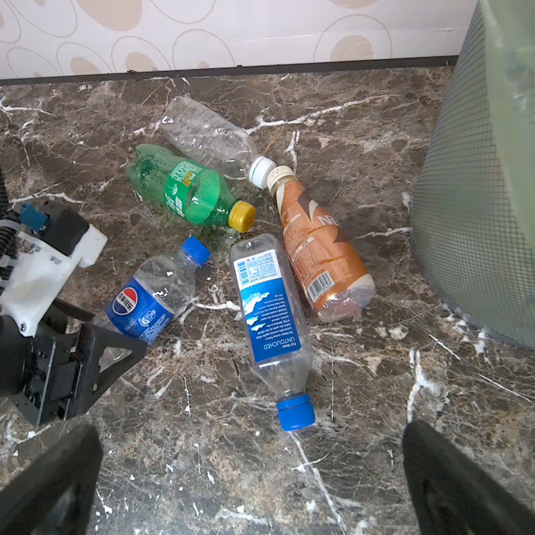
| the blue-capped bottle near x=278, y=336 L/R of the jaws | right |
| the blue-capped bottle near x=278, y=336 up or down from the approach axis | down |
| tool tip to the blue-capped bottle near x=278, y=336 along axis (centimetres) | 14.6 |
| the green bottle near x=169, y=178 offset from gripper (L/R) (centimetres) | left 8.4 |
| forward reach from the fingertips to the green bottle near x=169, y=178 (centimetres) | 27.9 |
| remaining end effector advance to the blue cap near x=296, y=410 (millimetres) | 115 |
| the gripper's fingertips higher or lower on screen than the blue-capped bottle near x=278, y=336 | lower |
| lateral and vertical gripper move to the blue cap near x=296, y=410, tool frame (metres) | right 0.040, then down 0.129 |
